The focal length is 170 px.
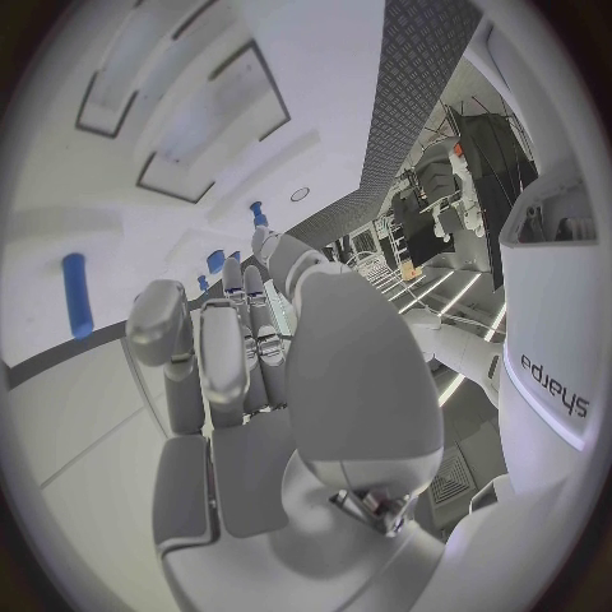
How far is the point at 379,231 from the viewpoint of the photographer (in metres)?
3.274

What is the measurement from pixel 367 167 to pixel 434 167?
145.5 centimetres

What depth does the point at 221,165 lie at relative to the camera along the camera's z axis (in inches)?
3.17

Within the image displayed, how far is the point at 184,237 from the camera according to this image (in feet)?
0.446

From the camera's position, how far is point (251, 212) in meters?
0.163

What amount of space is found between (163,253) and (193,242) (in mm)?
32

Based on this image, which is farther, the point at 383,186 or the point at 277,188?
the point at 383,186

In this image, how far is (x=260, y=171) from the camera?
0.363ft

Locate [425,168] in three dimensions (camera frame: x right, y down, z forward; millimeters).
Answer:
(1015, -890, 1012)

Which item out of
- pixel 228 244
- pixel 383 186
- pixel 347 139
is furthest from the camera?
pixel 383 186

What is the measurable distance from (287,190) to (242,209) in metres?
0.046

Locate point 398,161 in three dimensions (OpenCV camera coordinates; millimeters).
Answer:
(144, -169, 194)

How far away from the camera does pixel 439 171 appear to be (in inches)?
37.59

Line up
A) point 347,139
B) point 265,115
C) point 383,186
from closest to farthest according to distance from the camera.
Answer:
1. point 265,115
2. point 347,139
3. point 383,186

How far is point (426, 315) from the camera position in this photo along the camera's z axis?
0.415m

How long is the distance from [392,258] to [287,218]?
389.1cm

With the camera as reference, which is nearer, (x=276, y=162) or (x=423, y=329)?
(x=276, y=162)

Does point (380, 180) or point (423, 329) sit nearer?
point (380, 180)

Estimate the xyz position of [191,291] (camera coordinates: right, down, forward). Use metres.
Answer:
(-0.208, -0.021, 0.291)

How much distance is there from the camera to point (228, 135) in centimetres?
6.5

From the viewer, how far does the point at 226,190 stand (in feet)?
0.371

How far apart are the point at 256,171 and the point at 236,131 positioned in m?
0.044
